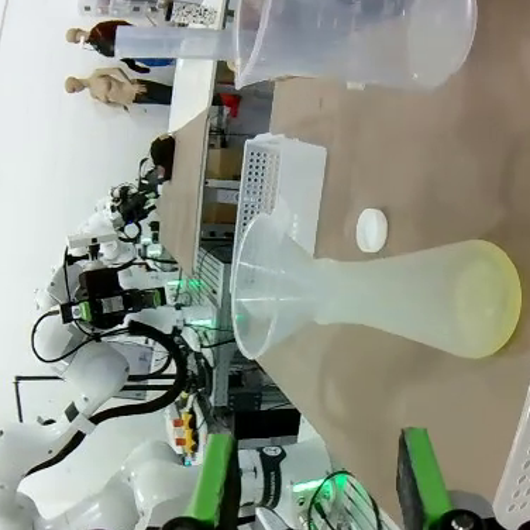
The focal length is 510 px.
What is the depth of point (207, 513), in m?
0.11
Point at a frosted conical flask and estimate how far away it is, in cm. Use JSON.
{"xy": [451, 299], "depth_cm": 38.0}
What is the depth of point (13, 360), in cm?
449.0
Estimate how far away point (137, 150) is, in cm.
452.2
